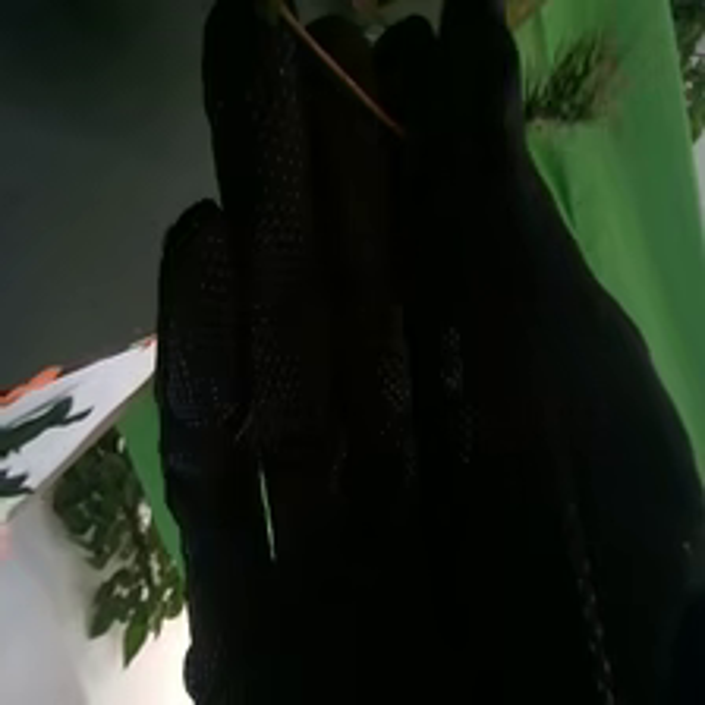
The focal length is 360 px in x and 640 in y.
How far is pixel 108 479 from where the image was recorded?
2770 millimetres

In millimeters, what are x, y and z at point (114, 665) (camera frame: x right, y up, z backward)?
(-1794, -1322, -2623)

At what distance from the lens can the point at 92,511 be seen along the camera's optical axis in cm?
267.1

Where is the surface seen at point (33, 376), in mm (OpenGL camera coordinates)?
(-162, -7, -177)

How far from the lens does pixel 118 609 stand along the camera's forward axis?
2.687 meters

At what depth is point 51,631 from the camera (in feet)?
7.885

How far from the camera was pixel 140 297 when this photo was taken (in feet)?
0.698

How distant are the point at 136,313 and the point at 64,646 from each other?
3124 millimetres

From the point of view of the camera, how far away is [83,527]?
2.621m

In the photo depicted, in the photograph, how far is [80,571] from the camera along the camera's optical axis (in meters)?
2.565

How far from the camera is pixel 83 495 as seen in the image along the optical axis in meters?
2.646

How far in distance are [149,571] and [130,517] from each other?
0.290m

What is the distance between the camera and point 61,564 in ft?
8.192

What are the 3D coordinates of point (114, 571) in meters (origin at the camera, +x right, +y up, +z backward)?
(-1.856, -0.959, -2.714)
